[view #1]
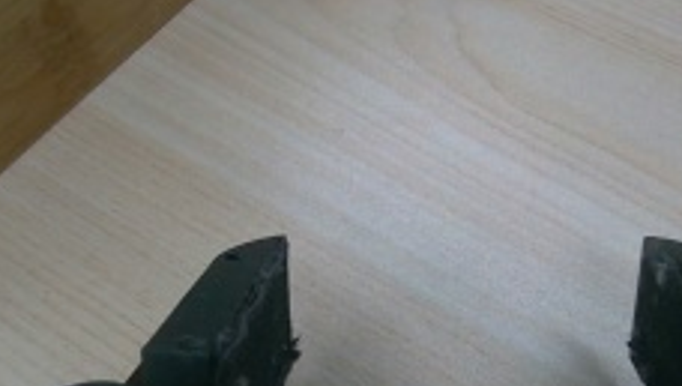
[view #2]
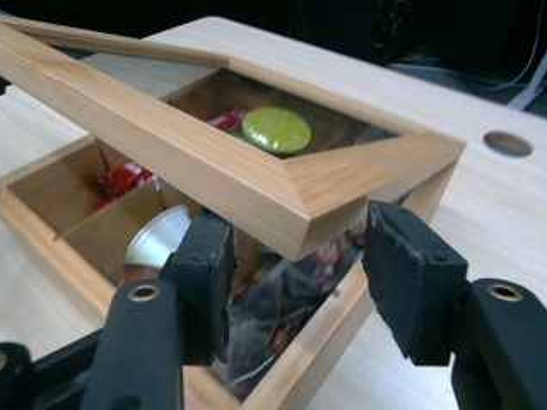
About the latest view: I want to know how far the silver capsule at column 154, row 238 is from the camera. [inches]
9.1 inches

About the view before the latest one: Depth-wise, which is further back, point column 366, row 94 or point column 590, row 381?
point column 366, row 94

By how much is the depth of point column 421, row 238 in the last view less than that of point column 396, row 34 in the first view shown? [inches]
3.0 inches

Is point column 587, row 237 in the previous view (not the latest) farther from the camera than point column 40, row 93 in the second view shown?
no

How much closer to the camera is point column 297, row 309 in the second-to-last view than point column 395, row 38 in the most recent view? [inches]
70.8 inches

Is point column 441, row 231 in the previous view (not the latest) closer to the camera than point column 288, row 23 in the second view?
yes

